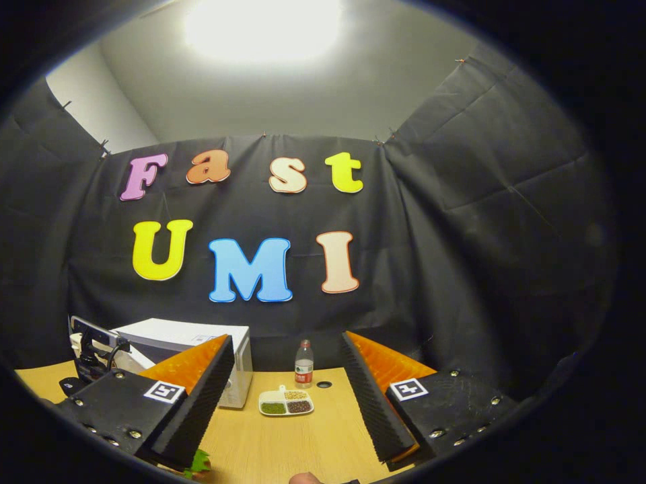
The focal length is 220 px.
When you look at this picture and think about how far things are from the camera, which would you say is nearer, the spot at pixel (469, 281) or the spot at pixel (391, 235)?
spot at pixel (469, 281)
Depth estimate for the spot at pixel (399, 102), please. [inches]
69.8
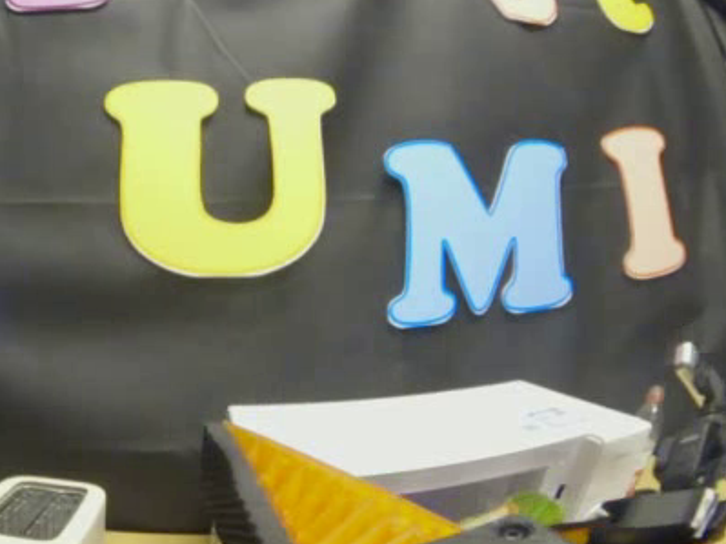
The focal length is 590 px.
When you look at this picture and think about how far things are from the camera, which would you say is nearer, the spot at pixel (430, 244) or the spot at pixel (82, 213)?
spot at pixel (82, 213)
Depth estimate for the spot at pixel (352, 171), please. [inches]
35.3
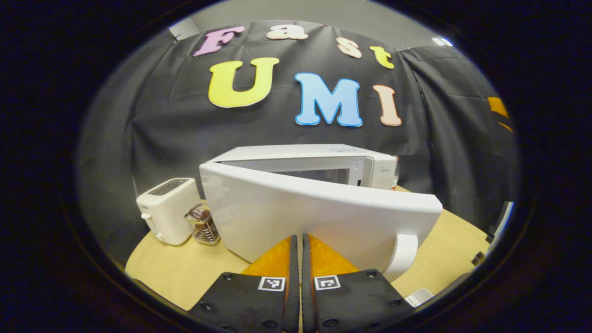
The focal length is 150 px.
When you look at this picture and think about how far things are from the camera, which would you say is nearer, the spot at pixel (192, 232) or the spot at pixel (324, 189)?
spot at pixel (324, 189)
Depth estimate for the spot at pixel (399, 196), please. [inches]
4.3
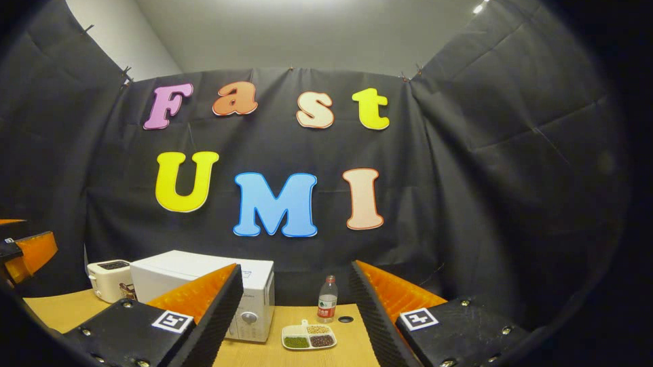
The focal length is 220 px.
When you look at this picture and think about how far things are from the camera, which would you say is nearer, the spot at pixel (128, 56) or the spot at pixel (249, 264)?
spot at pixel (249, 264)
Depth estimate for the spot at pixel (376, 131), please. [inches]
38.6
